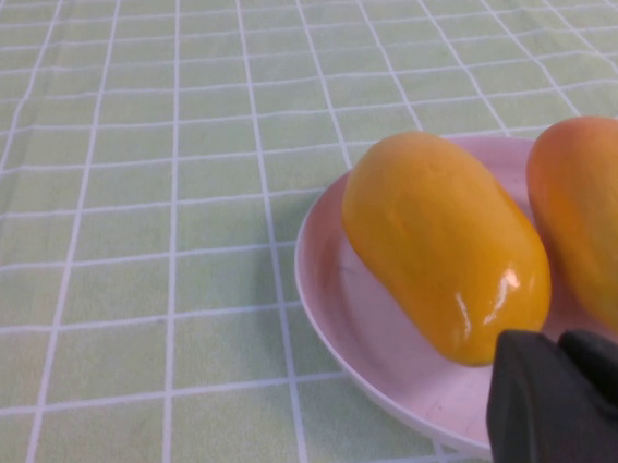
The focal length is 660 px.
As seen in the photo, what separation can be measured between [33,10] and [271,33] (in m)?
0.20

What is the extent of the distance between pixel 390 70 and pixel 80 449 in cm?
31.1

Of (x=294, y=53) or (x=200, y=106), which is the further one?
(x=294, y=53)

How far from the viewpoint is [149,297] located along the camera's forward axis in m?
0.29

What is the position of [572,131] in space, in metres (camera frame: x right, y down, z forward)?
(0.110, -0.042, 0.279)

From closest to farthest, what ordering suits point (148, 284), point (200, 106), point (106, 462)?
point (106, 462) < point (148, 284) < point (200, 106)

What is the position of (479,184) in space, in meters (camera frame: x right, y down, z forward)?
(0.065, -0.018, 0.255)

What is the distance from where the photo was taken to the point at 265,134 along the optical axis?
0.39m

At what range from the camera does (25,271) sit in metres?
0.30

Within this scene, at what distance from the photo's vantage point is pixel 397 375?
255mm

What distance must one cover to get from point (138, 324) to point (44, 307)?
1.75 inches

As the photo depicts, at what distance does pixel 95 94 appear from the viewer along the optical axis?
42.7cm

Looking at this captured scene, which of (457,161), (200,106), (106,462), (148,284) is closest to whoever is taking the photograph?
(106,462)

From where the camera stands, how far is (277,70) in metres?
0.45

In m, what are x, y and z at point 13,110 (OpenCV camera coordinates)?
(-0.185, -0.076, 0.411)

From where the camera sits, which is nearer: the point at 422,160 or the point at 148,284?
the point at 422,160

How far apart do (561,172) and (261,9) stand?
0.33 meters

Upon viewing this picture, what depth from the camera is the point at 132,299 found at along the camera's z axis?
290 millimetres

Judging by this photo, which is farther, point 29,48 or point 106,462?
point 29,48

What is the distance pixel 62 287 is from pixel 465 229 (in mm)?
179

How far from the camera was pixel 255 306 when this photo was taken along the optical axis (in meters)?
0.29

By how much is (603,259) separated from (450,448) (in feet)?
0.29

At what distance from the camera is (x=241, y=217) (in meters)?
0.33
